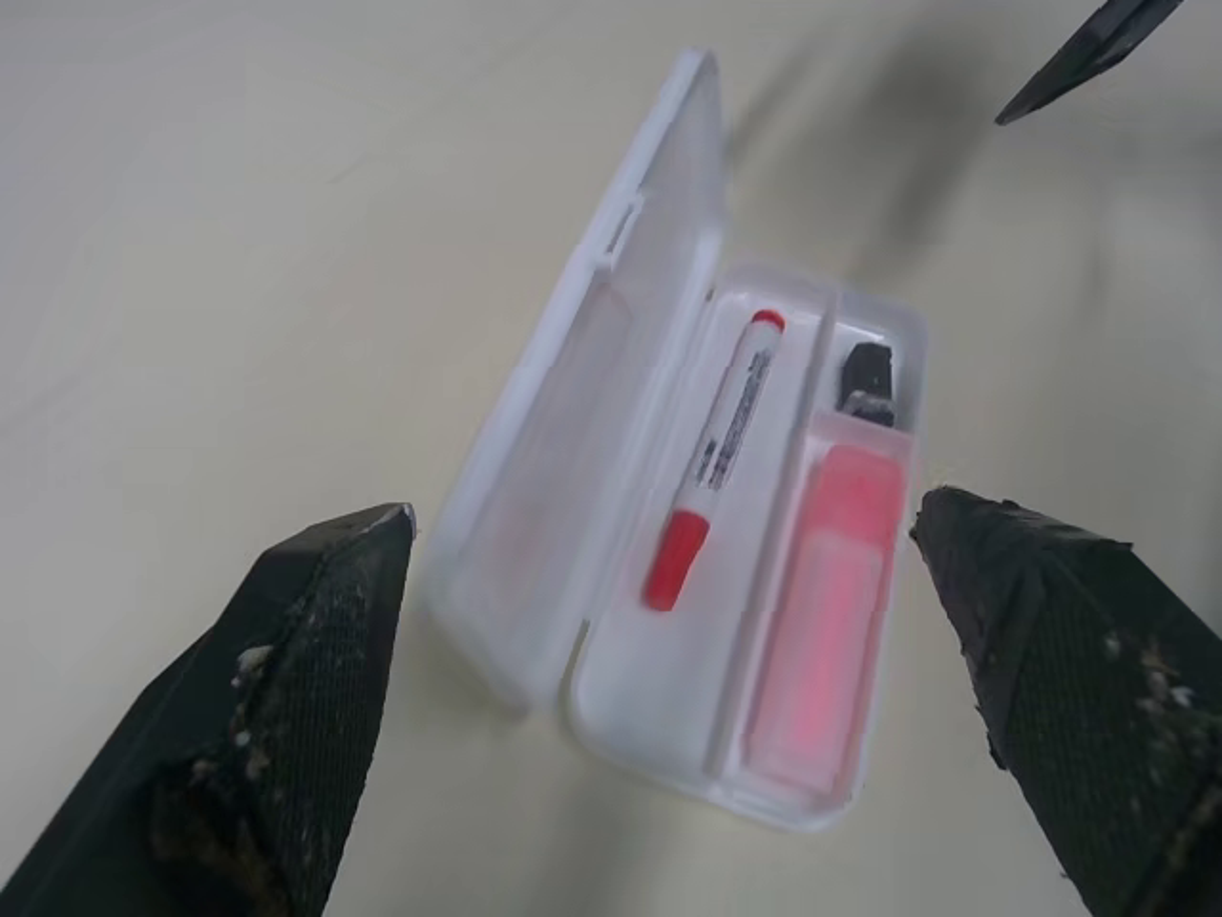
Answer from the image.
Edge to edge, how wide is the pink marker near 850,511?
=> Just about 28 mm.
What is the longest measurement of the pink marker near 850,511?
=> It's 111 mm long.
Let me know the depth of the small red cap near 684,533.
=> That's 240 mm.
